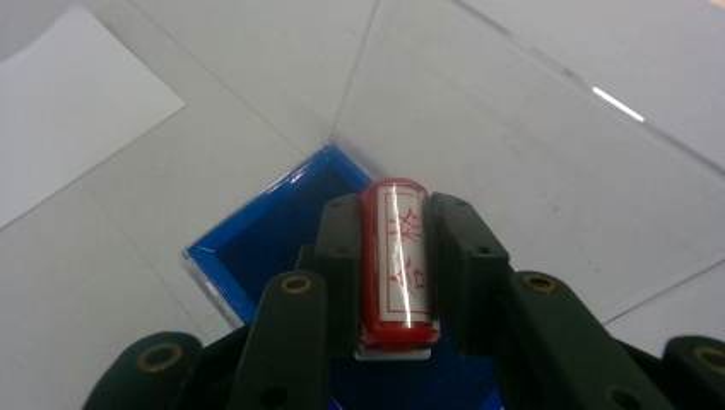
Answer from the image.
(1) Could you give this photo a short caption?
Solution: Gripper holding a small red cylinder
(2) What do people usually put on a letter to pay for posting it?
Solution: A postage stamp
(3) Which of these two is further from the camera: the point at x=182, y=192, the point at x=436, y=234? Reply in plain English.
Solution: Checking the point at x=182, y=192 against the point at x=436, y=234, the farther from the camera turns out to be the point at x=182, y=192.
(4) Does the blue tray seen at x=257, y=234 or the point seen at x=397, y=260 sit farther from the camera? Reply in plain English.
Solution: Checking the blue tray seen at x=257, y=234 against the point seen at x=397, y=260, the farther from the camera turns out to be the blue tray.
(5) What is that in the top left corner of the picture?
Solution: It looks like a sheet of white paper.
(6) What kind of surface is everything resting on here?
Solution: A plain, pale, flat surface
